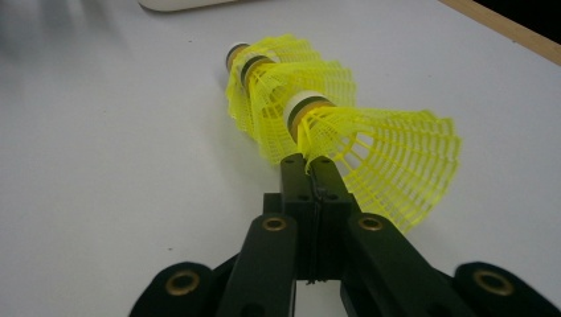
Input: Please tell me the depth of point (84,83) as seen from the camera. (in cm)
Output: 20.8 centimetres
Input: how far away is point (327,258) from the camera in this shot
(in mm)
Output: 80 millimetres
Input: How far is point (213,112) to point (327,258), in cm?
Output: 14.6 centimetres
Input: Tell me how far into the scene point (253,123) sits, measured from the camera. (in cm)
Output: 17.0 centimetres
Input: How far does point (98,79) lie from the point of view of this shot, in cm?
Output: 21.2 centimetres
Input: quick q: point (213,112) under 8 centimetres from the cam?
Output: No
